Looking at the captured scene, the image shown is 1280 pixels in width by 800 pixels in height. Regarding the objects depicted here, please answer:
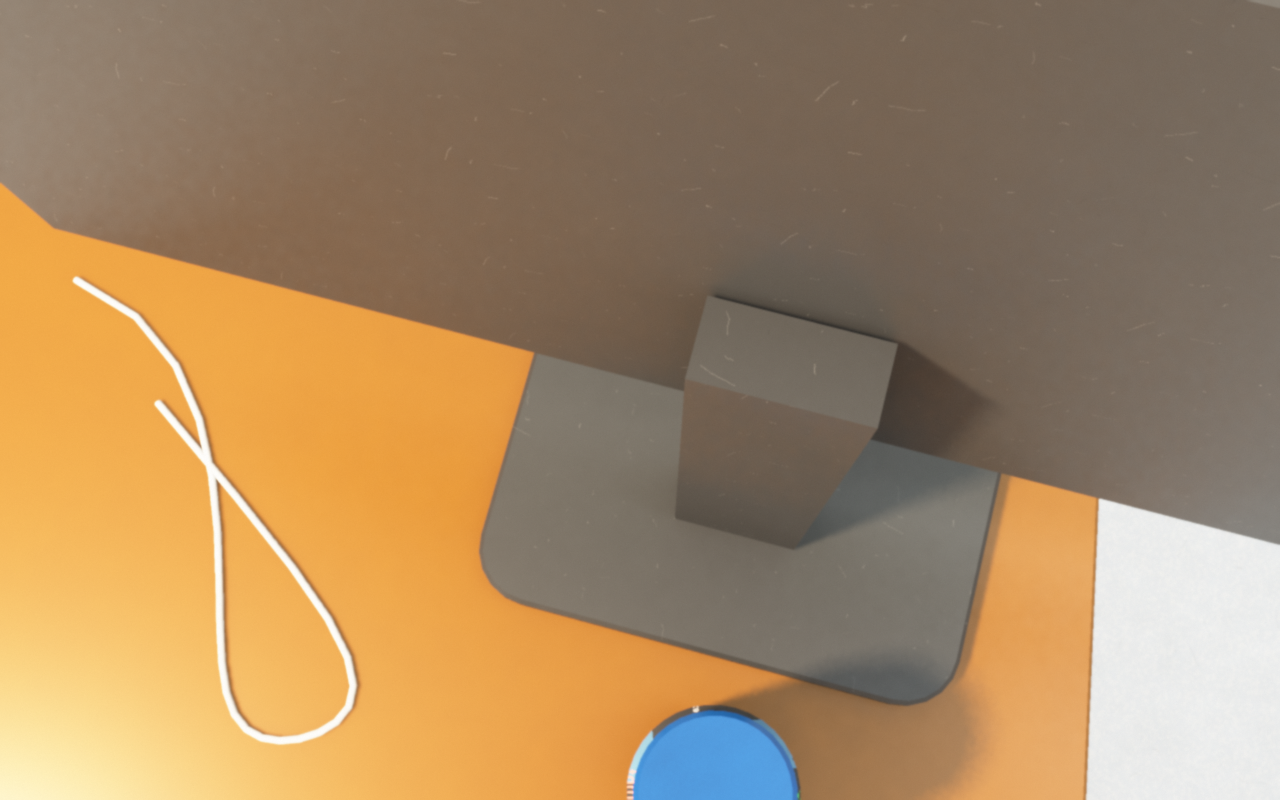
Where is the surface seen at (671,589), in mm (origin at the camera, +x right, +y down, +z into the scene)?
(14, 84, 687)

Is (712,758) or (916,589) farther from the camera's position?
(916,589)

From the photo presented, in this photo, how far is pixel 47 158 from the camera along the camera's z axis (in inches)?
19.19

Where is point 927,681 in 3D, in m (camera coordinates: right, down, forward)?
(0.126, 0.123, 0.677)

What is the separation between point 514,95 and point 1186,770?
1419 millimetres

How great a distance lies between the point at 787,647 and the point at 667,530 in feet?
0.243

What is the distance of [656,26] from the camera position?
28.5 cm

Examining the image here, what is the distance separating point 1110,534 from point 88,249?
1.171m

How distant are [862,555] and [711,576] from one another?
0.068m

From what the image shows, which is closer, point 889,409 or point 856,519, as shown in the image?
point 889,409

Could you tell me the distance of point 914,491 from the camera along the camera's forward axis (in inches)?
27.37

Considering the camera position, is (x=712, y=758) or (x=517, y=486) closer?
(x=712, y=758)

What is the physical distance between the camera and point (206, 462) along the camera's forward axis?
709 millimetres

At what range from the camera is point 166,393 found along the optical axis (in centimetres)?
72.0

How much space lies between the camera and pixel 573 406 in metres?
0.706

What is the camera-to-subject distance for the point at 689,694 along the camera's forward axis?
68.7 cm

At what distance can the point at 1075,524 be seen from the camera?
2.301 feet
